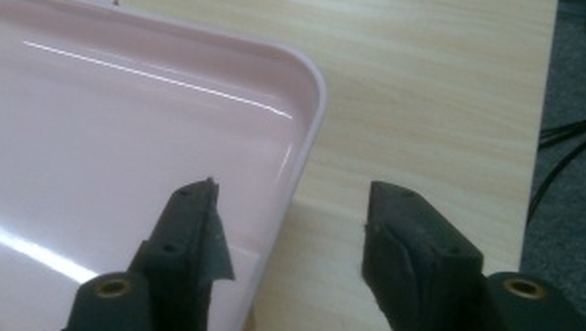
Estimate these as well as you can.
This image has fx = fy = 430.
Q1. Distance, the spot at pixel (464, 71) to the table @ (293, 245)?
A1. ~6 in

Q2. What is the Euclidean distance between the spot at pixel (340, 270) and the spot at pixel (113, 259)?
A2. ~4 in

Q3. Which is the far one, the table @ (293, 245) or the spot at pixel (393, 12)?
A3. The spot at pixel (393, 12)

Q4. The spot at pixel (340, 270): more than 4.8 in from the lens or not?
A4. Yes

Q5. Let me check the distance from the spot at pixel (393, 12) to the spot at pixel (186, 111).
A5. ~7 in

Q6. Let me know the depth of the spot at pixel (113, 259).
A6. ~7 in

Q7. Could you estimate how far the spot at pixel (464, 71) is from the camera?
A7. ~11 in

